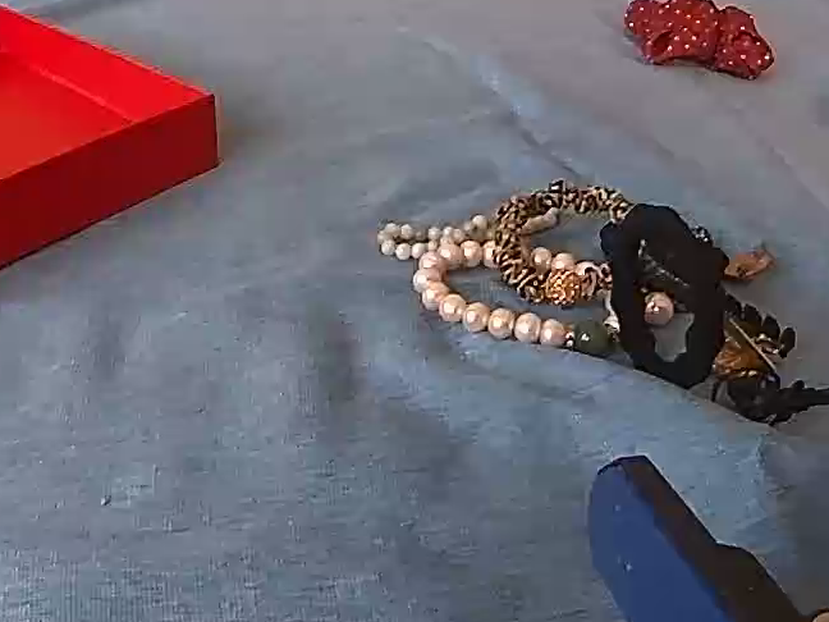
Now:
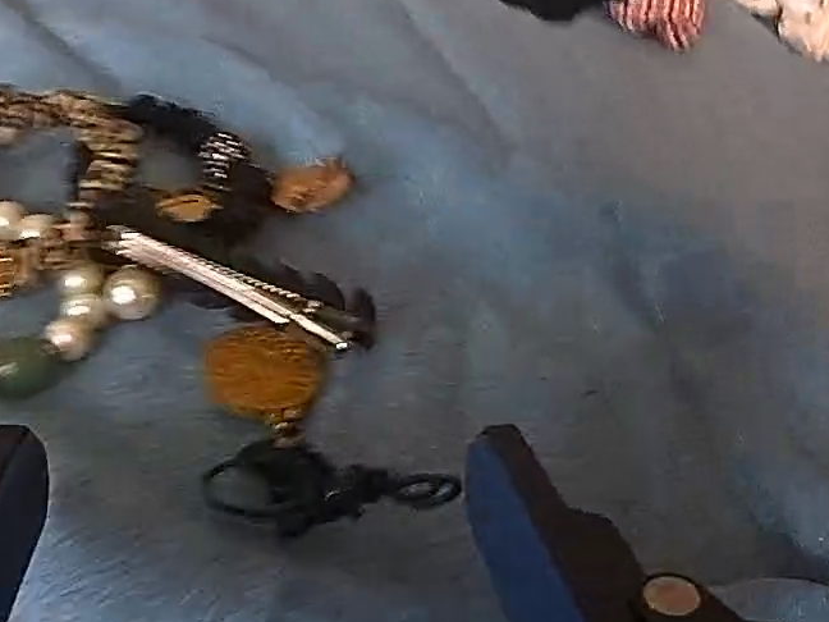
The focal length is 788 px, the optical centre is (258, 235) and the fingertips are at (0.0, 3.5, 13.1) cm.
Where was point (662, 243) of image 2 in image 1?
out of view
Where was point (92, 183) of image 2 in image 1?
[626, 245]
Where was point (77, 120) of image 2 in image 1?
[610, 208]
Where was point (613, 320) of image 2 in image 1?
out of view
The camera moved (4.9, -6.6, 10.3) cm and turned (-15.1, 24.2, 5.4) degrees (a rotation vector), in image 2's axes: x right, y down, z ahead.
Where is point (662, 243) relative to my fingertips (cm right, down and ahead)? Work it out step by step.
Same point in image 1: out of view, so can't triangulate
Depth by eye ≈ 20.5 cm
Right of the camera ≈ 11.6 cm
Down from the camera ≈ 0.3 cm
Offset = (right, down, depth) − fingertips = (11.6, 0.3, 20.5) − (0.0, 3.5, 13.1) = (11.6, -3.2, 7.4) cm
Between the fingers? no
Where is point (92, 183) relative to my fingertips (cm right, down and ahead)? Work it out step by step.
Same point in image 1: (626, 245)
Lens distortion: too large to triangulate
Depth by eye ≈ 17.7 cm
Right of the camera = (x − centre x) × depth / focal length = (92 − 258) × 17.7 / 788 = -3.7 cm
Down from the camera = (y − centre y) × depth / focal length = (183 − 235) × 17.7 / 788 = -1.2 cm
Offset = (right, down, depth) − fingertips = (-3.7, -1.2, 17.7) − (0.0, 3.5, 13.1) = (-3.7, -4.7, 4.6) cm
Between the fingers? no
